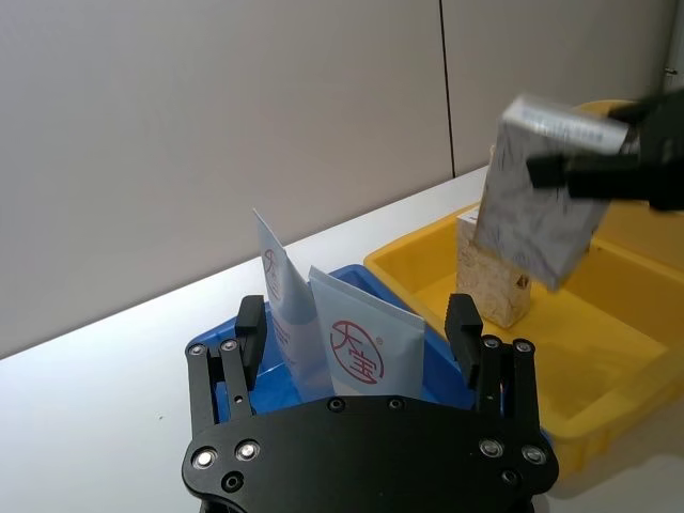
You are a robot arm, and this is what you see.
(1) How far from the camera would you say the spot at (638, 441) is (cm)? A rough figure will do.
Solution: 30 centimeters
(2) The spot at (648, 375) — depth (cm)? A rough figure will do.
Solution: 26 centimeters
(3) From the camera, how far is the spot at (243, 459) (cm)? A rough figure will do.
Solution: 10 centimeters
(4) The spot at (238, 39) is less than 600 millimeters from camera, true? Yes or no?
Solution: yes
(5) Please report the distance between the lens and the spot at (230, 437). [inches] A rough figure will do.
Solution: 4 inches
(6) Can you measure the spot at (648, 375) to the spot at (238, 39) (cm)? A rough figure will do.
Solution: 48 centimeters
